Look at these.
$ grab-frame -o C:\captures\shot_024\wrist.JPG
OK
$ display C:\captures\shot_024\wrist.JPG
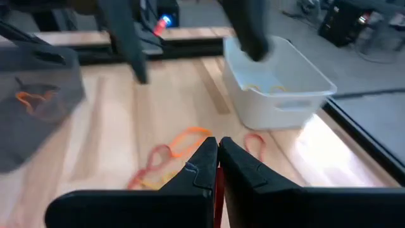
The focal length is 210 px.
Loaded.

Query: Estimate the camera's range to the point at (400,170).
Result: 0.289 m.
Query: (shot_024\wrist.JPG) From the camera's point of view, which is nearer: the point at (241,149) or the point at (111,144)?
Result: The point at (241,149).
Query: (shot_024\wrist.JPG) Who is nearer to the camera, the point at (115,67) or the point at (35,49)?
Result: The point at (35,49).
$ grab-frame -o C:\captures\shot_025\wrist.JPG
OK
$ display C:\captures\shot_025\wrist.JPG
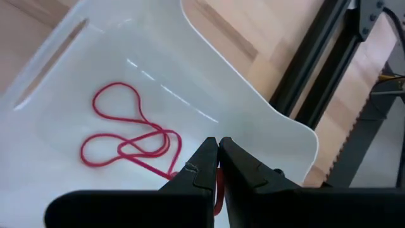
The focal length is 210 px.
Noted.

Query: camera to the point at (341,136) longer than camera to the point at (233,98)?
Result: Yes.
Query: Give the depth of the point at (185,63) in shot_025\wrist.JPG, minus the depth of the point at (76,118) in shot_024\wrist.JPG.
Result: -0.147 m.
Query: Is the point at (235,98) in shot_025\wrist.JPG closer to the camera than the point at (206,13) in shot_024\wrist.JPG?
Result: Yes.
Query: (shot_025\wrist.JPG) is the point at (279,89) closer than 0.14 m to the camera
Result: No.
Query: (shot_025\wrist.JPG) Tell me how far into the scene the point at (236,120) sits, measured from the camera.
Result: 0.213 m.
